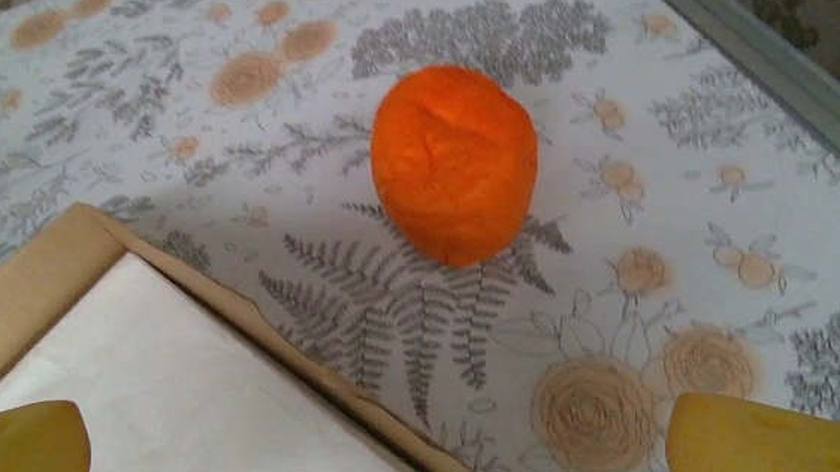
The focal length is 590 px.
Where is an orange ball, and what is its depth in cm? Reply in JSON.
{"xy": [453, 150], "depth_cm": 20.2}
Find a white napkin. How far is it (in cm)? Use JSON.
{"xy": [221, 466], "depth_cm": 18.2}
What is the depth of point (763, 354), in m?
0.193
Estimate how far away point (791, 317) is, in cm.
19.8
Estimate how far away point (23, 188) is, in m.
0.311
